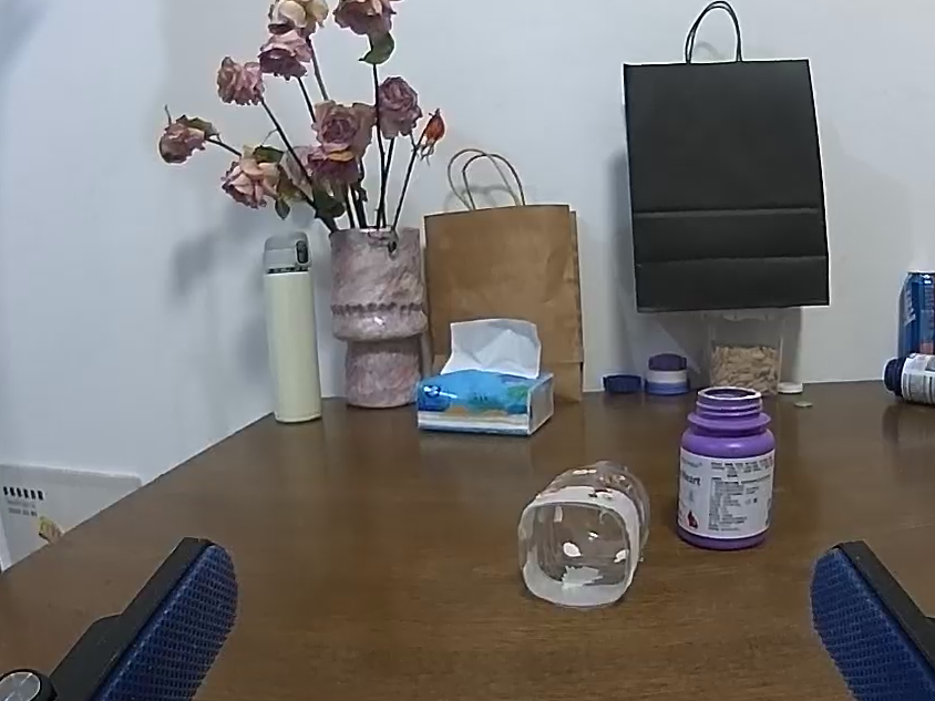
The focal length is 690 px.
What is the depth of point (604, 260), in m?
0.96
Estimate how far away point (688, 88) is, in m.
0.81
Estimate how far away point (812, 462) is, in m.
0.58
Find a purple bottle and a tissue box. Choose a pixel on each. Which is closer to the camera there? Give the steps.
Purple bottle: at (726, 447), depth ≈ 40.6 cm
Tissue box: at (492, 403), depth ≈ 72.8 cm
Comparison: 40.6 < 72.8
Answer: purple bottle
